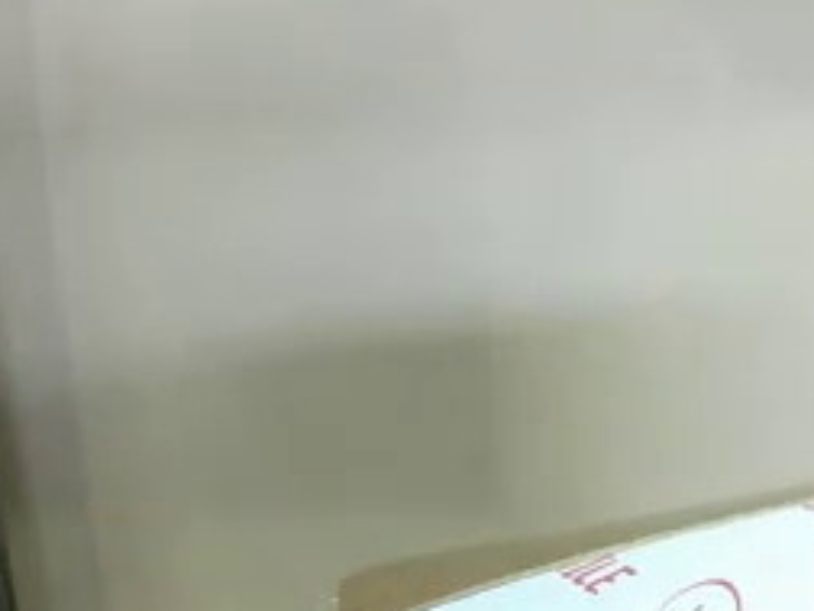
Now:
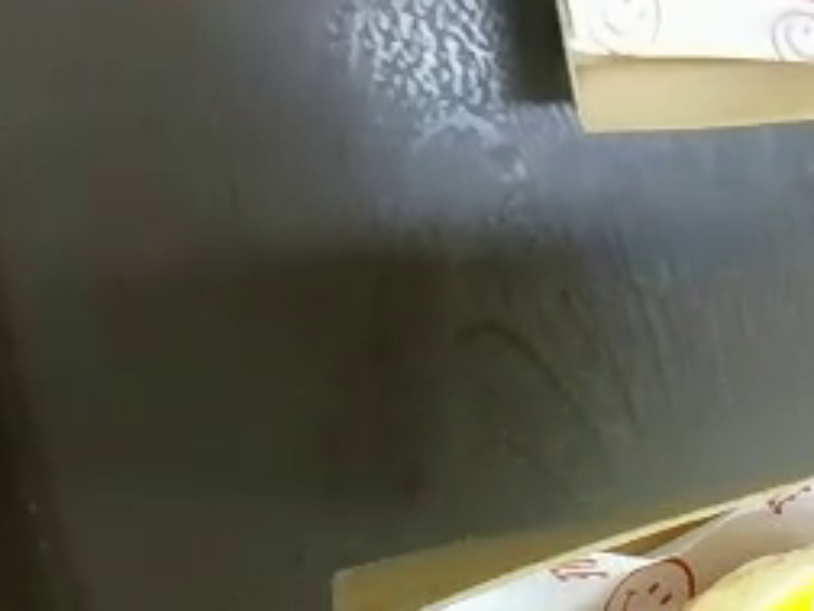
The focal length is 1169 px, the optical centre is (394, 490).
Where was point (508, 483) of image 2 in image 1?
out of view
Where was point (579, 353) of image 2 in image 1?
out of view
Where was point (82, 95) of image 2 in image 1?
out of view
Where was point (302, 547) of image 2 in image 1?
out of view
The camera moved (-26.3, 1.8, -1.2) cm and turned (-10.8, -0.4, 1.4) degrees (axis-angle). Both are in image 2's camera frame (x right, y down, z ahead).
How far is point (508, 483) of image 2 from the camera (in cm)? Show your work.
Same point in image 1: out of view, so can't triangulate
Depth by eye ≈ 29.4 cm
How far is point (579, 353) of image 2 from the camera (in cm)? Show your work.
Same point in image 1: out of view, so can't triangulate
Depth by eye ≈ 28.2 cm
